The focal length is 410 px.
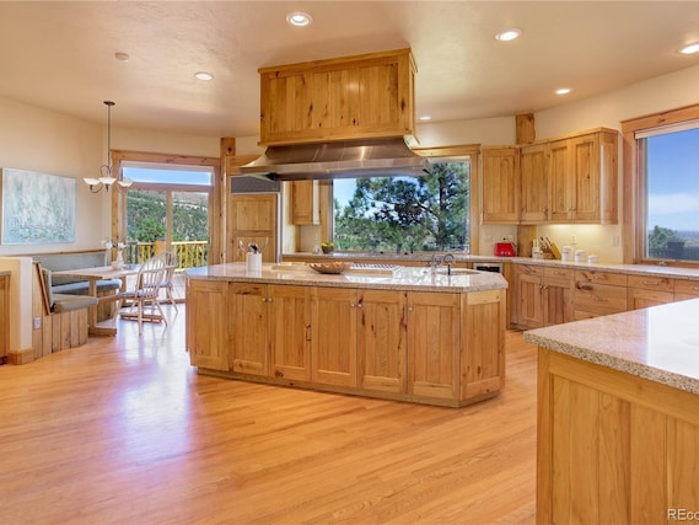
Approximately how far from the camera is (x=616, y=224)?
4671 mm

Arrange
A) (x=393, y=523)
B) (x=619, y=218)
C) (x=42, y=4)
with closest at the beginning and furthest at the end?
1. (x=393, y=523)
2. (x=42, y=4)
3. (x=619, y=218)

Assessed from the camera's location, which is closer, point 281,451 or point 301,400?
point 281,451

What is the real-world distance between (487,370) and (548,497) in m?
1.72

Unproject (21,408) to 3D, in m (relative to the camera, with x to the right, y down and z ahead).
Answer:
(-2.28, 1.02, 2.90)

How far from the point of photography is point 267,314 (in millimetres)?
3324

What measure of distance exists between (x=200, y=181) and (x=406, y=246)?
11.9 feet

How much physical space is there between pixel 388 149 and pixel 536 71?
1.88 metres

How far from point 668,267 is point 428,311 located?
293 cm

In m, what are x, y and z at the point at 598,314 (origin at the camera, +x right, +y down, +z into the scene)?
(2.57, 0.53, 4.24)

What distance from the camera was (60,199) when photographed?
5707 millimetres

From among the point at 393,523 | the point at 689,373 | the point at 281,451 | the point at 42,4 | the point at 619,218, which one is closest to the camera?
the point at 689,373

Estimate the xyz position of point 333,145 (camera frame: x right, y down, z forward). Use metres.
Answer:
(-0.14, -1.06, 3.78)

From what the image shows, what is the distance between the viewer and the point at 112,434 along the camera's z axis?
8.27 feet

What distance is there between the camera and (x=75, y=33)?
336 cm

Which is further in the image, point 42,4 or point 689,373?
point 42,4

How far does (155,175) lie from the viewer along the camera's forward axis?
6.80m

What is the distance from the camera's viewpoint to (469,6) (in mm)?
2931

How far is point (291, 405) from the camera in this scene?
2977mm

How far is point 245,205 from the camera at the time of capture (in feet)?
21.6

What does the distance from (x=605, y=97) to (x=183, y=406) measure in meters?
5.35

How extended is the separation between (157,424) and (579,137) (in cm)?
497
